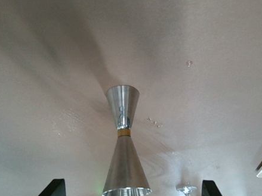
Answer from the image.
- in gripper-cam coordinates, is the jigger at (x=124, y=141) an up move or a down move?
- Up.
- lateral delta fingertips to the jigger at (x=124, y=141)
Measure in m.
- 0.014 m left.
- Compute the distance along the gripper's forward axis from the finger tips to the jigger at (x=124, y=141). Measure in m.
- Roughly 0.079 m.
